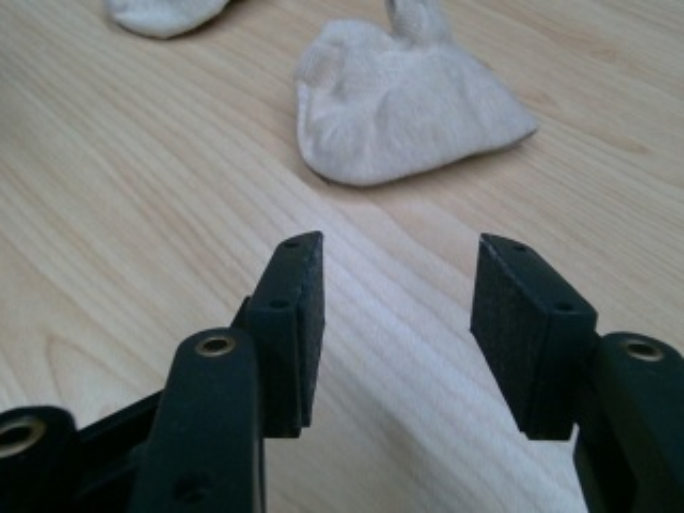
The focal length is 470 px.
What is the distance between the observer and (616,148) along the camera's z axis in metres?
0.20

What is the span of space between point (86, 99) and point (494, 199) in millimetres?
182

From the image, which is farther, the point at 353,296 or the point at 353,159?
the point at 353,159

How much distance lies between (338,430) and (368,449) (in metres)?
0.01

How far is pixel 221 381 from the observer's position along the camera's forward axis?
0.201 ft

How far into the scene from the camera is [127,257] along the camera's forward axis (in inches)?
6.48

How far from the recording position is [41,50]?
8.95 inches

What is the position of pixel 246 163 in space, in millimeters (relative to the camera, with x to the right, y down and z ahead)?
(-38, -38, 190)

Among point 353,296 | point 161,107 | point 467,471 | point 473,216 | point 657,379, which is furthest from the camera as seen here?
point 161,107

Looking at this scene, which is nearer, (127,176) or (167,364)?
(167,364)

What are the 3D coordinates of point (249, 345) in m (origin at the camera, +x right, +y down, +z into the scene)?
(-0.013, 0.013, 0.068)

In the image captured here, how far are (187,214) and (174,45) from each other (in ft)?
0.36

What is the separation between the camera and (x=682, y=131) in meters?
0.21

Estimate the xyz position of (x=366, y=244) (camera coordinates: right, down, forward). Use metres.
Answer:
(0.009, -0.004, 0.170)

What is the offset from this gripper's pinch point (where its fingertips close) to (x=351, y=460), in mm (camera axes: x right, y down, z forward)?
(-11, 51, 18)

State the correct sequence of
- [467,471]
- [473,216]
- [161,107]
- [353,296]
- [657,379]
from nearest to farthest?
[657,379]
[467,471]
[353,296]
[473,216]
[161,107]

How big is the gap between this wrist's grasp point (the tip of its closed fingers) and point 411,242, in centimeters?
6.2

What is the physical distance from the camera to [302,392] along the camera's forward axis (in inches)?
3.01

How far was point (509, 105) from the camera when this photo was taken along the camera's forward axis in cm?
19.5

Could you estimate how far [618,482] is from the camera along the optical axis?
6.0 centimetres

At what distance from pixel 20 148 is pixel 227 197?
89mm

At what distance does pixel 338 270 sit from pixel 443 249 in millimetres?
40

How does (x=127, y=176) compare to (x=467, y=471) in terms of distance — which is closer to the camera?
(x=467, y=471)

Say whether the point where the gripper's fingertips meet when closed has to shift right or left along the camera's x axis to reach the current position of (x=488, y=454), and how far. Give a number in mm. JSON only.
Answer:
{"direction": "right", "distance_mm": 28}

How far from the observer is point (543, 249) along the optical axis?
17.1 centimetres

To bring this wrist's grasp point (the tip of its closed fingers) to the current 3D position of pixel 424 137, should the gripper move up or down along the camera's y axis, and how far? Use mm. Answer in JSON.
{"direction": "up", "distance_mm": 54}

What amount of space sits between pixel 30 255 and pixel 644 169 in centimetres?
24.5
